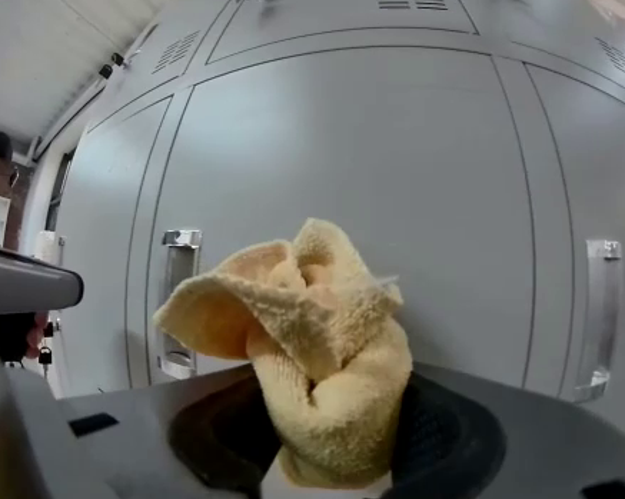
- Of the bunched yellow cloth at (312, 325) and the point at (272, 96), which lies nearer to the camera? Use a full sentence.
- Of the bunched yellow cloth at (312, 325) and the point at (272, 96), the one in front from the camera's view is the bunched yellow cloth at (312, 325).
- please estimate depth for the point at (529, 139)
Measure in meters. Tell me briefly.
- The point at (529, 139) is at a depth of 0.086m.
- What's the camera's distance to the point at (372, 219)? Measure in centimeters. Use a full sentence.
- The camera sees the point at (372, 219) at a depth of 10.9cm.
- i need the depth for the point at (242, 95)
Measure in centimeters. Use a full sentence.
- The estimated depth of the point at (242, 95) from the camera is 14.9cm.
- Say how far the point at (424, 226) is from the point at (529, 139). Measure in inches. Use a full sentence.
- A string stretched from the point at (424, 226) to the point at (529, 139) would measure 3.8in.
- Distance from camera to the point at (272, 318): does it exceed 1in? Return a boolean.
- True
